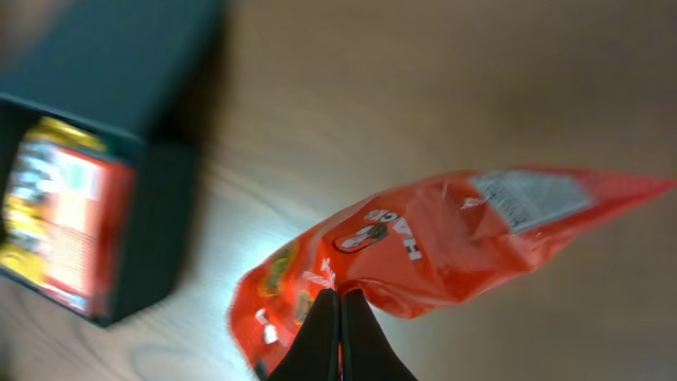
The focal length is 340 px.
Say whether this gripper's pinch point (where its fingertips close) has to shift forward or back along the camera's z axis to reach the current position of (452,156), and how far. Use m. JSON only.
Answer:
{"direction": "forward", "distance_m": 0.186}

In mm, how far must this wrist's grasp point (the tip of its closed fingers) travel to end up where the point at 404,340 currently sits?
241

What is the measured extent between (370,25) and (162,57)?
18.9 centimetres

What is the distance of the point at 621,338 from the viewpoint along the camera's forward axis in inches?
9.94

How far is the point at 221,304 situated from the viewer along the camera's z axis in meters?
0.365

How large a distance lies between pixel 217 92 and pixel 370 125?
164 mm

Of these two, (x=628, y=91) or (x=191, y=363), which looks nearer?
(x=628, y=91)

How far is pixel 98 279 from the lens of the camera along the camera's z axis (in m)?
0.306

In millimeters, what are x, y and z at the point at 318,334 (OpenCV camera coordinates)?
(-3, 28, 66)

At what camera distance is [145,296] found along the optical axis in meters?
0.355

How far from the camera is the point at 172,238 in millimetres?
368

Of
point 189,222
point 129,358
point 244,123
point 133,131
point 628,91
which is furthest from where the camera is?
point 129,358

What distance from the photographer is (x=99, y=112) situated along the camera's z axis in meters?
0.297

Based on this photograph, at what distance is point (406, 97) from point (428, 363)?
0.759 feet

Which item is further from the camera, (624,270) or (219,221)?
(219,221)

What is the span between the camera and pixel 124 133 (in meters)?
0.284

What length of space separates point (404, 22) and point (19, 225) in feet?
1.452

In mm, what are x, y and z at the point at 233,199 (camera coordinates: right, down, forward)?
(-104, 11, 351)

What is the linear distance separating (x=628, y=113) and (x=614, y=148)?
26 mm

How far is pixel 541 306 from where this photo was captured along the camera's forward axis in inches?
10.55

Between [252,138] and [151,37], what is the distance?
0.133m

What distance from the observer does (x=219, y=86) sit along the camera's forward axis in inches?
13.64

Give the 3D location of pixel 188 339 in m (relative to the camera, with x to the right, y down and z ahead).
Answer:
(-0.165, 0.169, 0.383)

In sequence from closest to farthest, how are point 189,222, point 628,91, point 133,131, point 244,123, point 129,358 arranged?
1. point 628,91
2. point 133,131
3. point 244,123
4. point 189,222
5. point 129,358

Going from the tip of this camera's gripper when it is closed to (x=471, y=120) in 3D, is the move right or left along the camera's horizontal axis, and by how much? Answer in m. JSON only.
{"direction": "right", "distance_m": 0.109}

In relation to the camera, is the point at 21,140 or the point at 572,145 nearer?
the point at 572,145

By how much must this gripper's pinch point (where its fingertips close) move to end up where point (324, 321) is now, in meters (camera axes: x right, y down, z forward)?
(-0.002, -0.007, -0.022)
